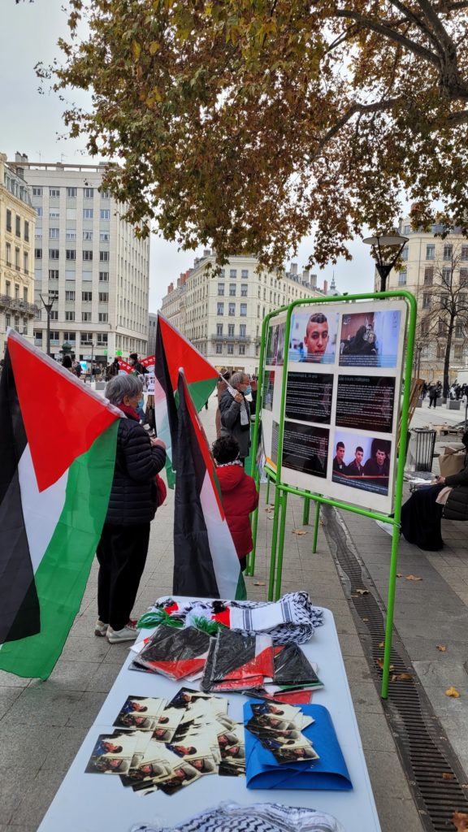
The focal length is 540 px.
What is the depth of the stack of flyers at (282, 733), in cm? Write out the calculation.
Edges: (246, 723), (313, 723)
Physical size ≈ 23.2 cm
Size in the image = 313 − 246 = 67 px
Distance = focal length × physical size / size in the image = 540 × 23.2 / 67 = 187.0 cm
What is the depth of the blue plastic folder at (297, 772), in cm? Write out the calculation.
Edges: (244, 753), (342, 753)
Physical size ≈ 30.3 cm
Size in the image = 342 − 244 = 98 px
Distance = focal length × physical size / size in the image = 540 × 30.3 / 98 = 167.0 cm
